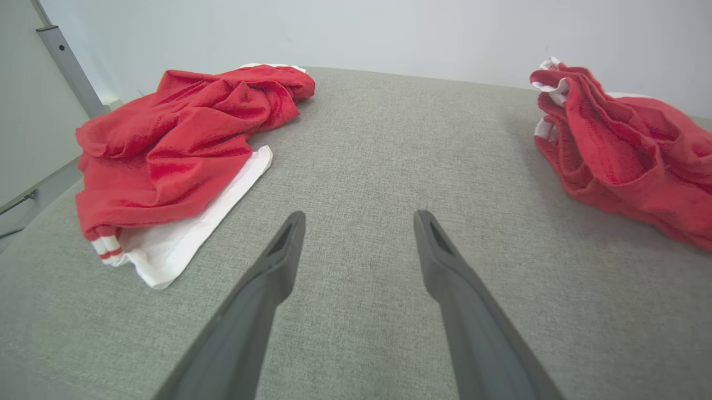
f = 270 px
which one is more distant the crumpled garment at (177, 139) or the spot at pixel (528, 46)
The spot at pixel (528, 46)
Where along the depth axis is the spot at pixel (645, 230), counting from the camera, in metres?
0.193 m
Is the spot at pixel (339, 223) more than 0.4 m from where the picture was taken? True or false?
False
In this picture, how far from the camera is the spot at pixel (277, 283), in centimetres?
8.3 cm
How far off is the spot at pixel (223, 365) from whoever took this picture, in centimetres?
5.7 cm
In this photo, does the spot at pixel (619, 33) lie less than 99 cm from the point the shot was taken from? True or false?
True
